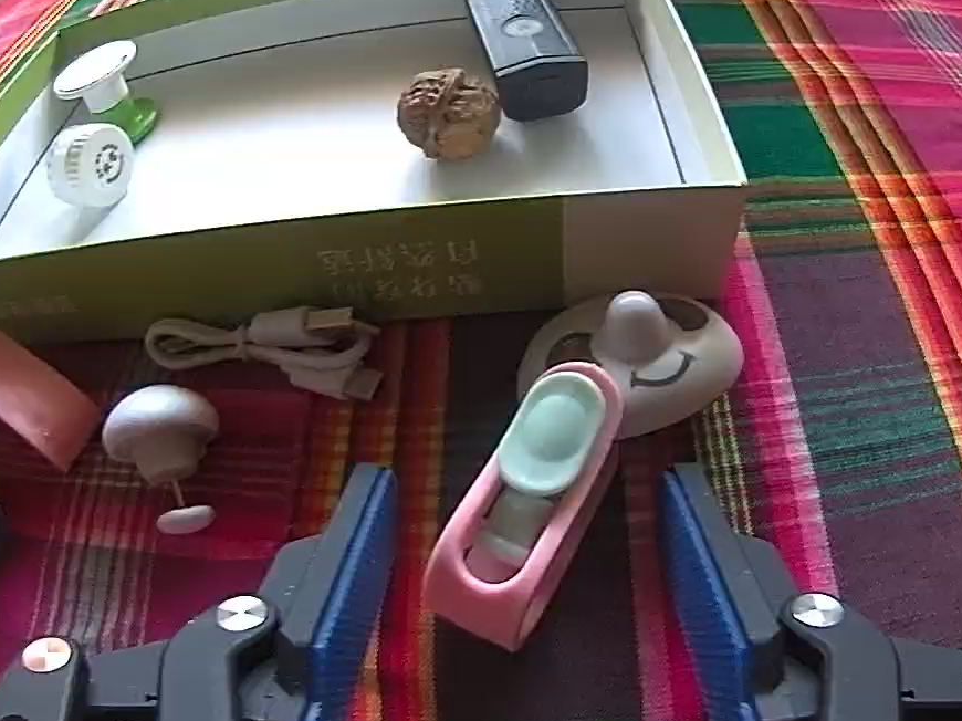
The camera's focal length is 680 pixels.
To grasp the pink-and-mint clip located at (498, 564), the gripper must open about 2 cm.
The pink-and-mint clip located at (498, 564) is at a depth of 10 cm.
